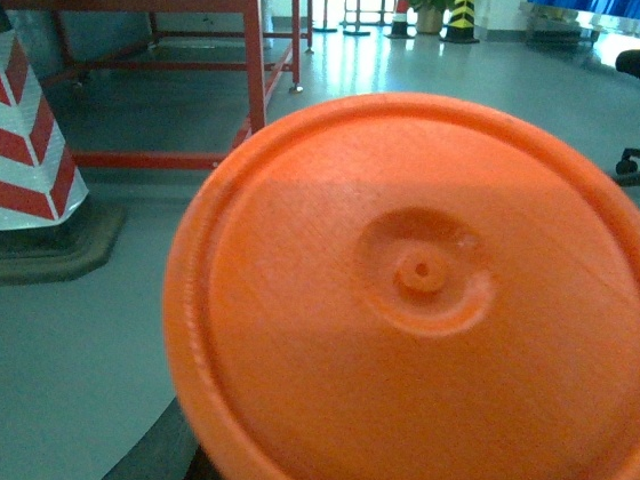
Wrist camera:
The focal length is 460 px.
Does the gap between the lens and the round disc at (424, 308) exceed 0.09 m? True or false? false
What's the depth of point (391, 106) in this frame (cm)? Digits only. 7.0
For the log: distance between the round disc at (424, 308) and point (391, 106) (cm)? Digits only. 3.1
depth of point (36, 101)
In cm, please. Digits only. 104.8
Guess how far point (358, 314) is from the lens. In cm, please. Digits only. 6.9
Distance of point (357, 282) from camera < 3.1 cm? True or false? false
